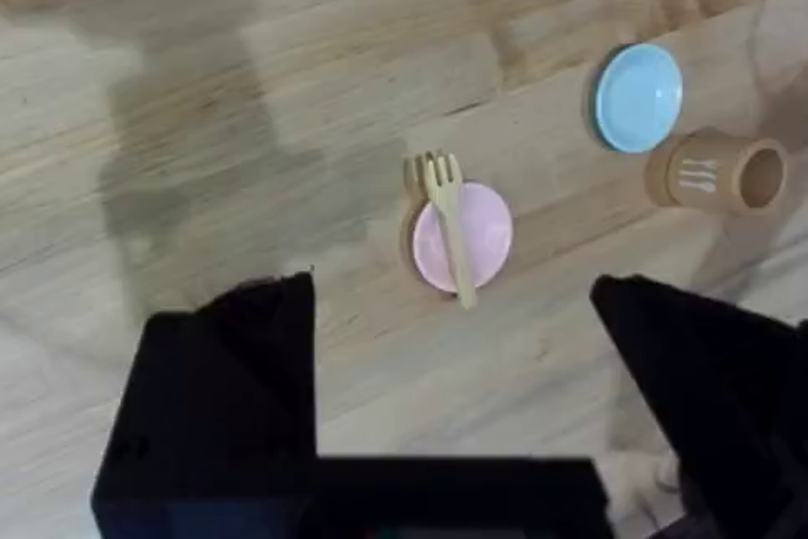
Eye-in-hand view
1. Please work out how wide the cup is. Report lengths in centimetres. No need to be exact.
6 cm
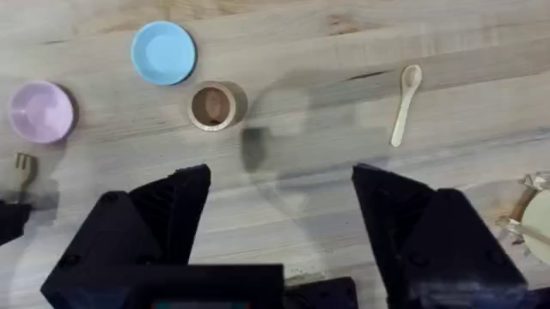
2. Please work out how wide the pink plate is. Report lengths in centimetres. No need to be exact.
8 cm
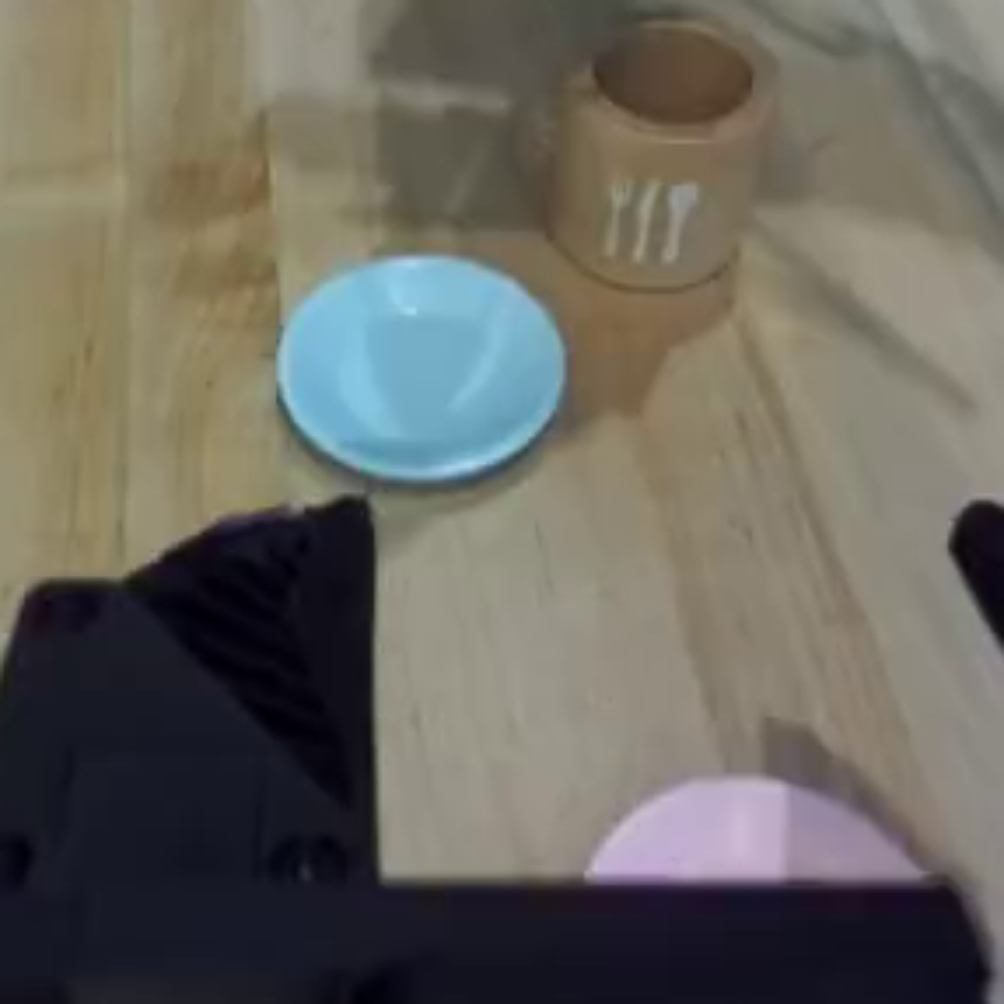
3. Please work out how wide the light blue plate is. Report lengths in centimetres. No need to be exact.
8 cm
